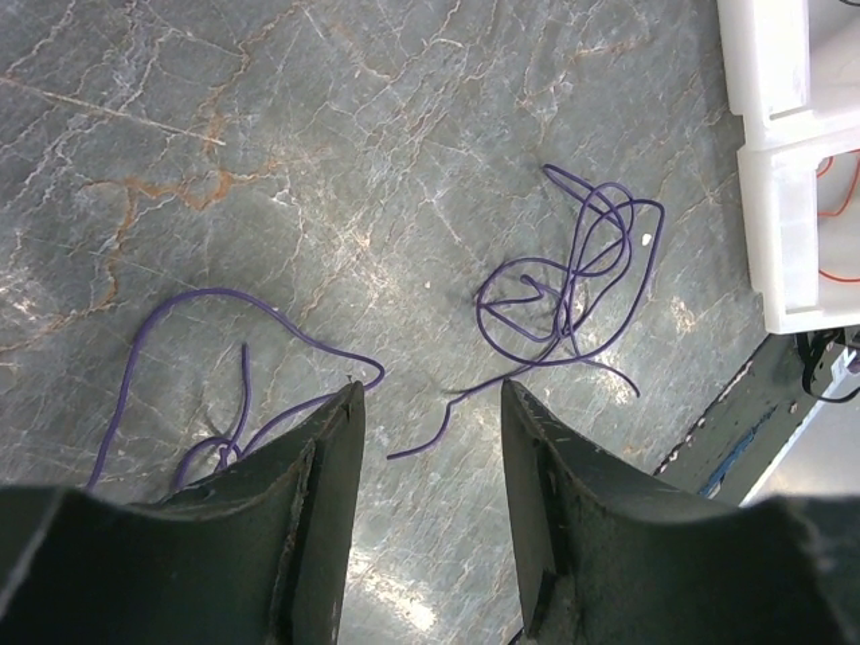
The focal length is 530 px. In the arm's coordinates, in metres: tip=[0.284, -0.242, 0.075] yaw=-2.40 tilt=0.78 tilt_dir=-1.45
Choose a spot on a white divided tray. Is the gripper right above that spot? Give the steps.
White divided tray: pixel (789, 50)
Going straight down, the gripper lands at: (345, 336)
Gap right in the image ≈ 0.202 m
Gap up in the image ≈ 0.116 m
Image right, in the arm's axes = (cos(yaw), sin(yaw)) = (cos(-2.40), sin(-2.40)) = (-0.737, -0.675)
Image up, in the arm's axes = (-sin(yaw), cos(yaw)) = (0.675, -0.737)
Move = gap right × image right + gap up × image up = 0.202 × (-0.737, -0.675) + 0.116 × (0.675, -0.737) = (-0.071, -0.222) m
New position = tip + move = (0.284, -0.242) + (-0.071, -0.222) = (0.213, -0.464) m
Length of the move = √((-0.071)² + (-0.222)²) = 0.233 m
Lined up (within 0.02 m)? 0.233 ≥ 0.02, so no
